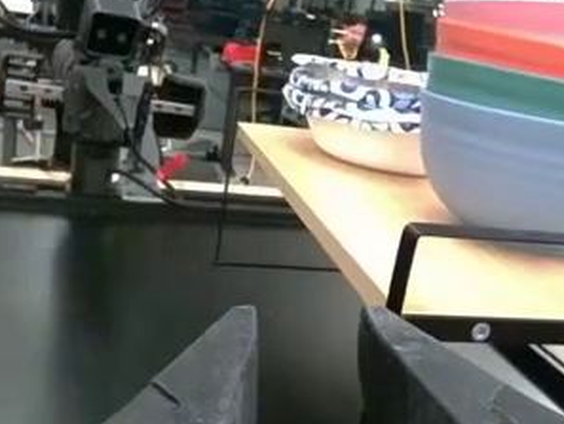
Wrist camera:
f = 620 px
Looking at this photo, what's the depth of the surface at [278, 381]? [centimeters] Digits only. 43.7
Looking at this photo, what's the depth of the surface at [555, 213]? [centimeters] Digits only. 29.4
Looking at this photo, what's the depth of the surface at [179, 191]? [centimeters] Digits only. 81.6
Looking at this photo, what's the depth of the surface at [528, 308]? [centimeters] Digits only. 23.5
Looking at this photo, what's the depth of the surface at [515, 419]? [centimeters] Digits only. 6.7
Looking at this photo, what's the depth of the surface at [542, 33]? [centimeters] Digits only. 28.7
